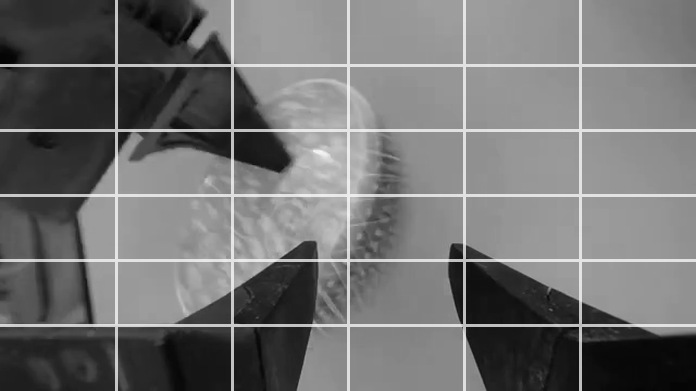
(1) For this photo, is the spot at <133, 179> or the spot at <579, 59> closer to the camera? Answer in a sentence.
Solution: Checking the spot at <133, 179> against the spot at <579, 59>, the one with less depth is the spot at <579, 59>.
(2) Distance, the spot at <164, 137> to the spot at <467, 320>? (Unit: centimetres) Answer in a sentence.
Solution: From the spot at <164, 137> to the spot at <467, 320> it is 14.1 centimetres.
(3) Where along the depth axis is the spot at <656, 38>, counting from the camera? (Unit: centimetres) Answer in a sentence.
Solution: From the lens, the spot at <656, 38> is about 19.4 centimetres away.
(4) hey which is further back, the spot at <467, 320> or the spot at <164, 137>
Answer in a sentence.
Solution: From the camera's viewpoint, the farther of the spot at <467, 320> and the spot at <164, 137> is the spot at <164, 137>.
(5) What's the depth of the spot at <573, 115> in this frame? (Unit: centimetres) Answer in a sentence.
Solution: The camera sees the spot at <573, 115> at a depth of 20.3 centimetres.
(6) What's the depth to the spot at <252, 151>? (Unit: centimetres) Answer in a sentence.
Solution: Looking through the camera, the spot at <252, 151> is about 18.7 centimetres away.
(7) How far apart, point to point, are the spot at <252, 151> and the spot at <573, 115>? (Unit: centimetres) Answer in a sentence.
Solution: The real-world distance between the spot at <252, 151> and the spot at <573, 115> is approximately 18.3 centimetres.
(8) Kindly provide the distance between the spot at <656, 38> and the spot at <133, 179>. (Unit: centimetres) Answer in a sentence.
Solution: The spot at <656, 38> and the spot at <133, 179> are 43.7 centimetres apart.
